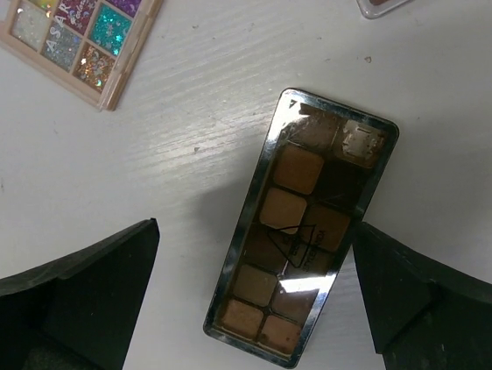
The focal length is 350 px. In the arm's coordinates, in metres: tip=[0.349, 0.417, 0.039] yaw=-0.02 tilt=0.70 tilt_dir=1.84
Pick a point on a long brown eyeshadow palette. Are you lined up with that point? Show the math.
Long brown eyeshadow palette: pixel (326, 152)
Spot straight below the gripper: (261, 221)
Gap right in the image ≈ 0.028 m
Gap up in the image ≈ 0.033 m
Image right, in the arm's axes = (cos(yaw), sin(yaw)) = (cos(-0.02), sin(-0.02)) = (1.000, -0.020)
Image up, in the arm's axes = (-sin(yaw), cos(yaw)) = (0.020, 1.000)
Move = gap right · image right + gap up · image up = 0.028 · (1.000, -0.020) + 0.033 · (0.020, 1.000) = (0.029, 0.032) m
Goal = tip + move = (0.349, 0.417) + (0.029, 0.032) = (0.378, 0.449) m
Distance to move = √(0.029² + 0.032²) = 0.043 m
Lined up (within 0.02 m)? 0.043 ≥ 0.02, so no
